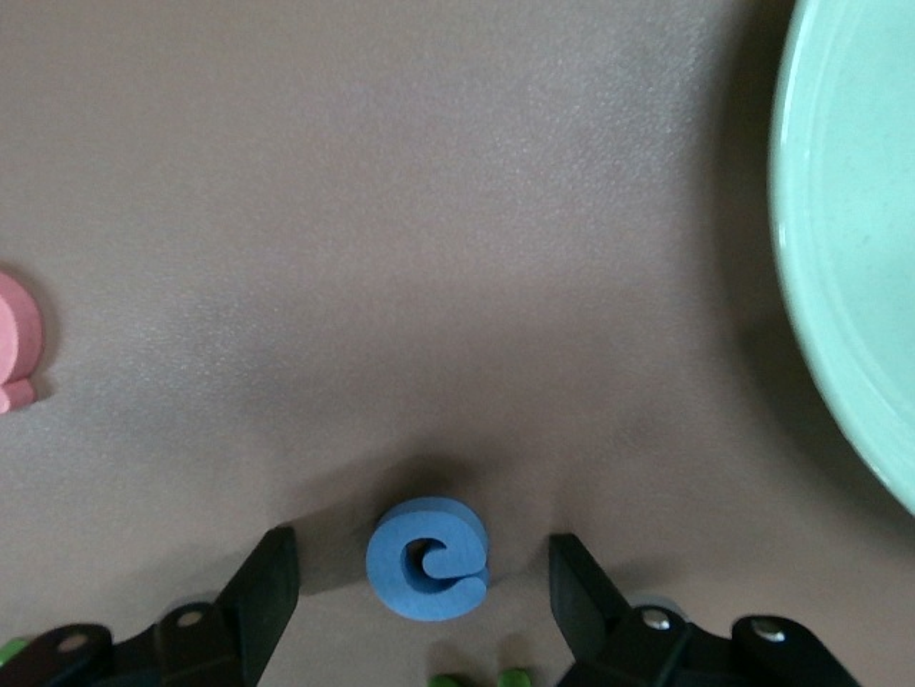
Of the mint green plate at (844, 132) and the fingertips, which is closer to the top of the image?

the mint green plate at (844, 132)

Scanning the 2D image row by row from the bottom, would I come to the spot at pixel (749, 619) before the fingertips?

yes

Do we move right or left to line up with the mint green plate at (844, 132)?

right

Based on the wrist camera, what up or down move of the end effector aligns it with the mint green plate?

11.0 centimetres up

